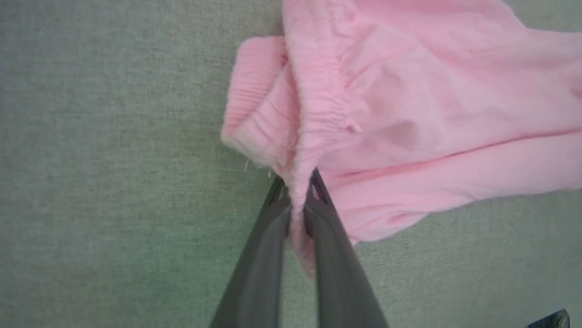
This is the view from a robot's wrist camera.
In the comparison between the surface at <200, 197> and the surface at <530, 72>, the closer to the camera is the surface at <200, 197>.
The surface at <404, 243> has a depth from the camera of fourteen centimetres.
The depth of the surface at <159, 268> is ten centimetres.
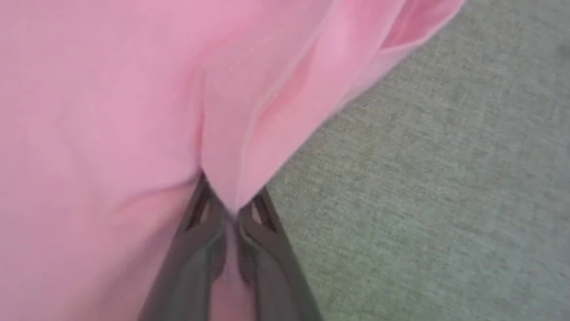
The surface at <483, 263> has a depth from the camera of eleven centimetres.
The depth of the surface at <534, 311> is eleven centimetres.
